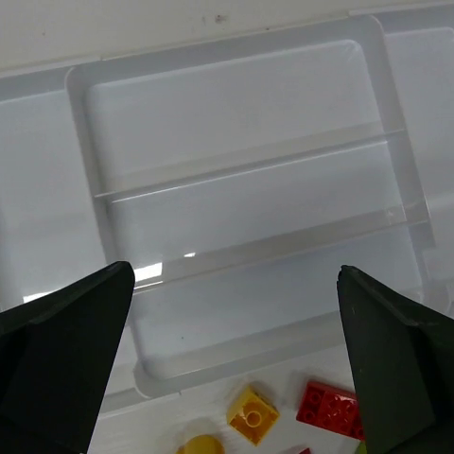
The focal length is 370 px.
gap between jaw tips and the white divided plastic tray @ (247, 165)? roughly 7.5 inches
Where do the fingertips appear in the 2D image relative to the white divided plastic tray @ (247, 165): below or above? below
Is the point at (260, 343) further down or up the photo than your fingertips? down
